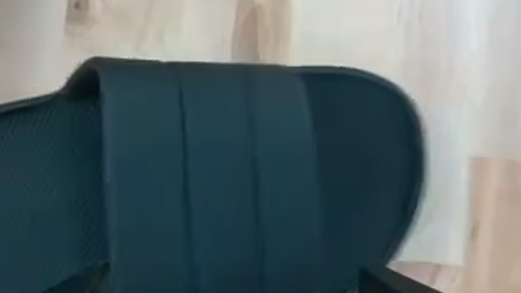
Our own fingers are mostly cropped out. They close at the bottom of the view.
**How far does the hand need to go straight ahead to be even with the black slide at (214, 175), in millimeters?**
45 millimeters

